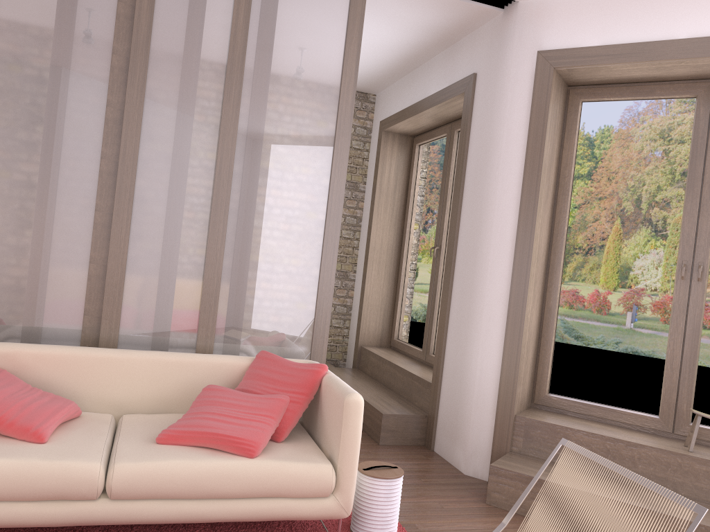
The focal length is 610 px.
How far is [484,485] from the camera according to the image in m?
4.03

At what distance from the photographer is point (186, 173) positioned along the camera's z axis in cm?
362

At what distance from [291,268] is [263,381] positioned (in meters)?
0.79

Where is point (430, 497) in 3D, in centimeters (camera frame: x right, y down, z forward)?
(46, 140, 372)

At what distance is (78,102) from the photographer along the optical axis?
3.47 meters

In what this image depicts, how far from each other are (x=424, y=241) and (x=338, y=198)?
7.65ft

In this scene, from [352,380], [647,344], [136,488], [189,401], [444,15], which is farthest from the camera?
[352,380]

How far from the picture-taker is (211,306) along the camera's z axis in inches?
143

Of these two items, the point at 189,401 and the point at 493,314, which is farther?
the point at 493,314

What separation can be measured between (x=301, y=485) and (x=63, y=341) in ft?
5.56

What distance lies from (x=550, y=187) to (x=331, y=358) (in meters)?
3.47

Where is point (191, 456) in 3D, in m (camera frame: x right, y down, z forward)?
(-0.71, 0.83, 2.69)

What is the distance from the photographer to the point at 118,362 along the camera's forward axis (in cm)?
326

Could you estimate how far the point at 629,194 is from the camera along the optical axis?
408cm

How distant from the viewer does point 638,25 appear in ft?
12.3

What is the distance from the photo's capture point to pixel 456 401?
4414 mm

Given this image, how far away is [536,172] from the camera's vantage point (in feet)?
13.2

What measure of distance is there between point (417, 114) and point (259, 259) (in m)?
2.59

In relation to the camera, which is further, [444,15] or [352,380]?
[352,380]

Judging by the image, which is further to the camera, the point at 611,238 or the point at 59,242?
the point at 611,238

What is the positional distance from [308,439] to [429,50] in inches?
141

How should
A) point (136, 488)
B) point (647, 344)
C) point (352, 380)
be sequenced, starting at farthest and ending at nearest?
point (352, 380), point (647, 344), point (136, 488)

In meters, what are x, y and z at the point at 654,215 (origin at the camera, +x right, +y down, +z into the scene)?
(1.94, -0.33, 4.00)
